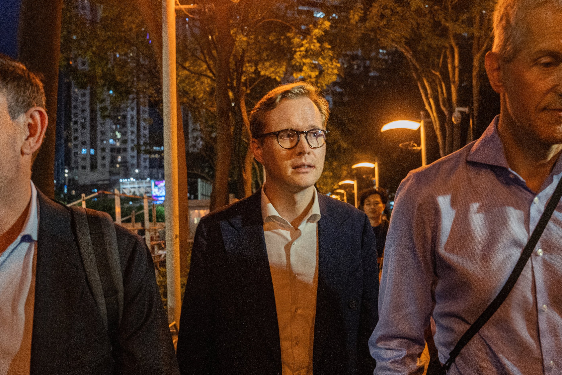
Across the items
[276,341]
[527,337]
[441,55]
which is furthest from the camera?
[441,55]

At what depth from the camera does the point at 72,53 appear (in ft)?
42.8

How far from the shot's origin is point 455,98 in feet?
47.7

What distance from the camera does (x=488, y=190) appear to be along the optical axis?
180 cm

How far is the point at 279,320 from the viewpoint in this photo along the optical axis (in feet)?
8.38

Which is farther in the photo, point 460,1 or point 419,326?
point 460,1

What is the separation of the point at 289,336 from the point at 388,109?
87.3 feet

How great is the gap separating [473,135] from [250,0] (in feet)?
24.0

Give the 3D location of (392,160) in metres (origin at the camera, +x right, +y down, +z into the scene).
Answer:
(6.84, -1.64, 30.00)

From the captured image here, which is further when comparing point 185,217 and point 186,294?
point 185,217

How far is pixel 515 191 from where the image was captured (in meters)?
1.77

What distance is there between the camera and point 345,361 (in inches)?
98.1

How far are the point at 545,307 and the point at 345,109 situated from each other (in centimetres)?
2856

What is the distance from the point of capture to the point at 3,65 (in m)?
1.89

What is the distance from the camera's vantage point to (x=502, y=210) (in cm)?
175

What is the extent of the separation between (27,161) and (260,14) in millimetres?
12863

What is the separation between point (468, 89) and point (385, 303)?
20.4 meters

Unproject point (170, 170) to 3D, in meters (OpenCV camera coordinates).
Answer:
(-1.36, -0.21, 6.13)

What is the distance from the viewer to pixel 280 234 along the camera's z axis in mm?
2794

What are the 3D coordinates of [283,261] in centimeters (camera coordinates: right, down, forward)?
(1, 41, 271)

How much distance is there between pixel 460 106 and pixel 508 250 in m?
13.2

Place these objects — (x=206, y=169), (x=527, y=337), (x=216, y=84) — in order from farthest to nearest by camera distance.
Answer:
(x=206, y=169) → (x=216, y=84) → (x=527, y=337)
